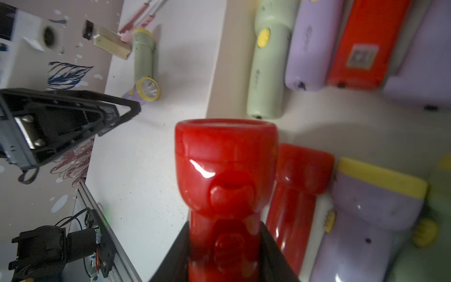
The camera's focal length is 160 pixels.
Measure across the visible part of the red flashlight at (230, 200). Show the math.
Actual size ≈ 3.7 cm
Edge pixels: (183, 200), (269, 200)
Size in the image = 269 - 183 = 86 px
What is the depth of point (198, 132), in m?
0.061
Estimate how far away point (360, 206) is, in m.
0.101
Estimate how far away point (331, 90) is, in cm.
15.4
